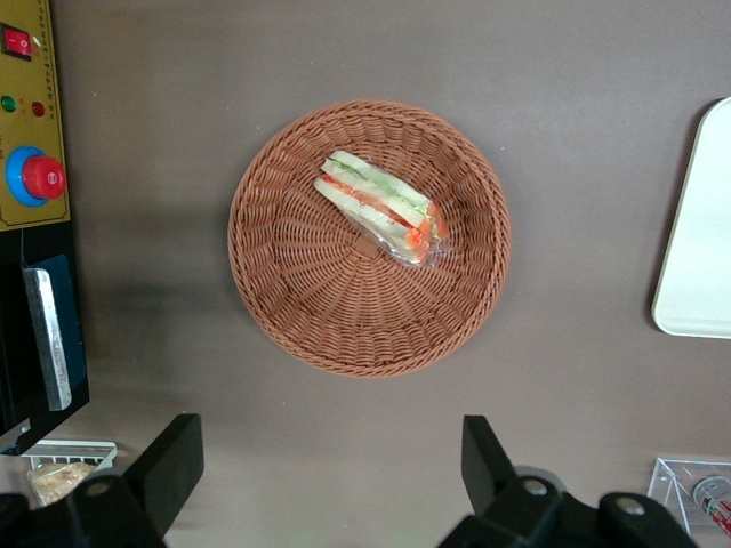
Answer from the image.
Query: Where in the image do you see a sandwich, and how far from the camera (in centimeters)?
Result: (384, 209), 39.3 centimetres
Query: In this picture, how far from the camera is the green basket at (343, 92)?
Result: I can't see the green basket here.
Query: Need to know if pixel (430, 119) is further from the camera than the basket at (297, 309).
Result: No.
